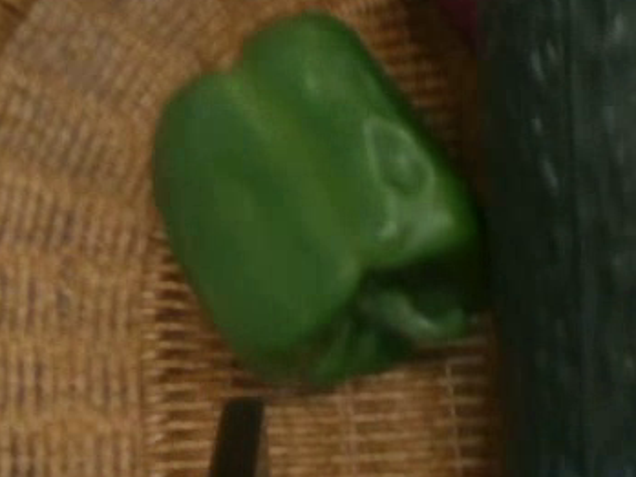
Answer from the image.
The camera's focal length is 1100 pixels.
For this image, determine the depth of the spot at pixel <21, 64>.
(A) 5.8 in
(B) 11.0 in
(B)

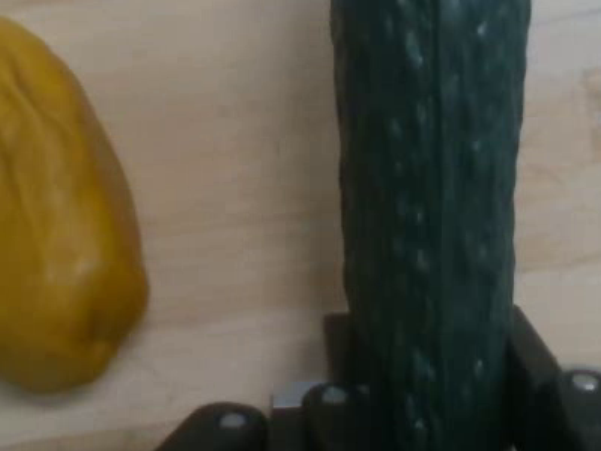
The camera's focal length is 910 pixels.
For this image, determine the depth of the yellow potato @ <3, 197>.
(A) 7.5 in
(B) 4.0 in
(A)

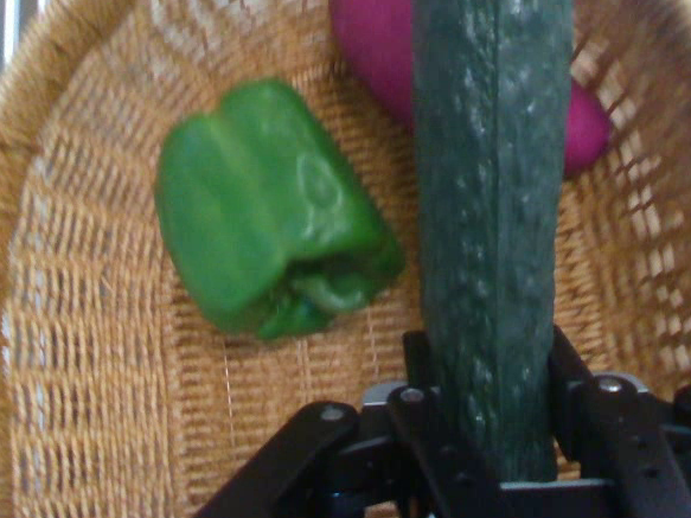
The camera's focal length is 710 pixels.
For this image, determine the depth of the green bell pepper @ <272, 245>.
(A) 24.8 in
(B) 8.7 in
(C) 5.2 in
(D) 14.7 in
(B)

